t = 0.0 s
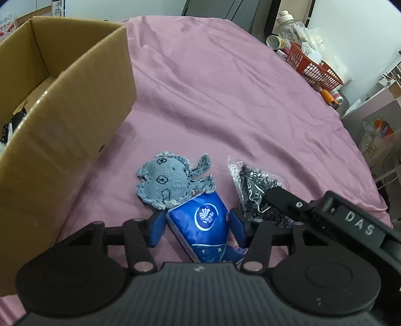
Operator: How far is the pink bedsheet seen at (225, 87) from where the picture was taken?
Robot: The image puts the pink bedsheet seen at (225, 87) at a depth of 27.0 cm.
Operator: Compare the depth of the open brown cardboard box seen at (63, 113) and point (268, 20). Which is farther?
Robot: Checking the open brown cardboard box seen at (63, 113) against point (268, 20), the farther from the camera turns out to be point (268, 20).
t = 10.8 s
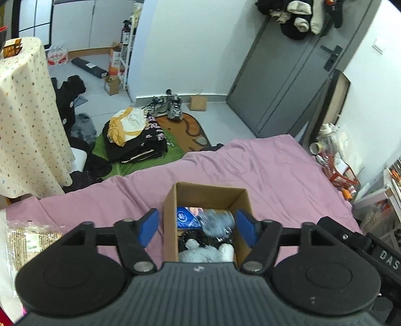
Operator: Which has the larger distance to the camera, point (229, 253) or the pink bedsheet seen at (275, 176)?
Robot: Between point (229, 253) and the pink bedsheet seen at (275, 176), the more distant from the lens is the pink bedsheet seen at (275, 176).
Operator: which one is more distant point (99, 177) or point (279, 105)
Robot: Of point (99, 177) and point (279, 105), the camera is farther from point (279, 105).
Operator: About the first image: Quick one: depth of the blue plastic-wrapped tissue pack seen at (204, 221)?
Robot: Relative to the camera, the blue plastic-wrapped tissue pack seen at (204, 221) sits at a depth of 13.8 cm.
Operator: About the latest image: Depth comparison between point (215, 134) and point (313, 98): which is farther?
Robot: When point (215, 134) and point (313, 98) are compared by camera distance, the farther is point (215, 134).
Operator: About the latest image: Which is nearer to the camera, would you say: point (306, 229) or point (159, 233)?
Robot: The nearer to the camera, of point (306, 229) and point (159, 233), is point (306, 229).
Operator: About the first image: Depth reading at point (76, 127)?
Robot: From the lens, point (76, 127) is about 9.6 cm away.
